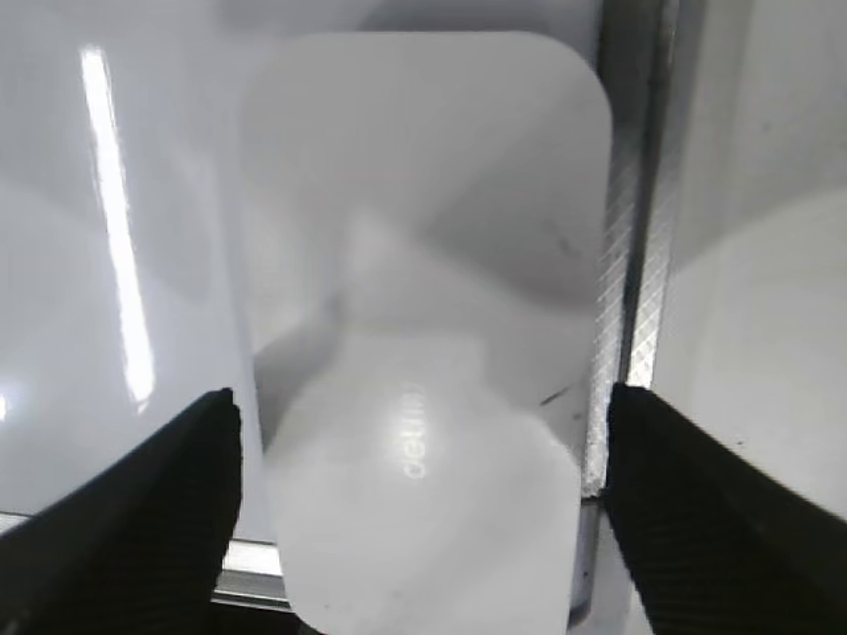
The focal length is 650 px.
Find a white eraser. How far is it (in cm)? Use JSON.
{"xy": [424, 332], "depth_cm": 11.0}
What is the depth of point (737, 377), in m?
0.152
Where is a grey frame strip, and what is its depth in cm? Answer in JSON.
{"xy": [617, 278], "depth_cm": 13.5}
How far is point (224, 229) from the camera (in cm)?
14.5
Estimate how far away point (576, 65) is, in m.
0.098
